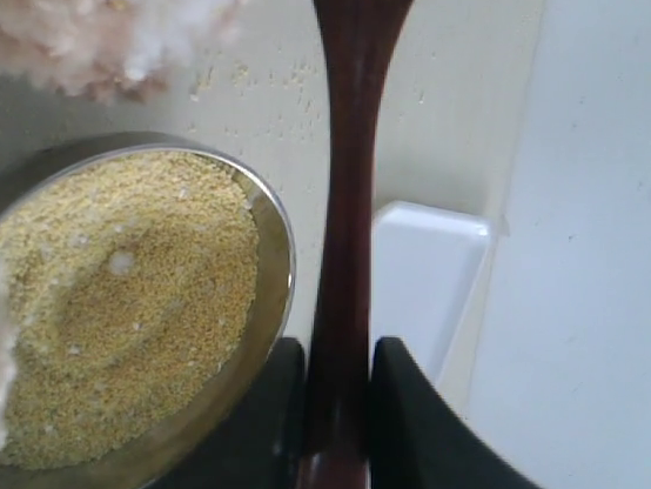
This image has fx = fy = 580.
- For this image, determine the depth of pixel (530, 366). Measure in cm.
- 58 cm
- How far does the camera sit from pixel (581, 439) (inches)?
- 22 in
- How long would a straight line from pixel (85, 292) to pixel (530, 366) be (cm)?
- 48 cm
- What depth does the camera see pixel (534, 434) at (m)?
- 0.61 m
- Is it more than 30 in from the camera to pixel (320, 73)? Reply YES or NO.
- NO
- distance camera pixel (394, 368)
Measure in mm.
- 101 mm
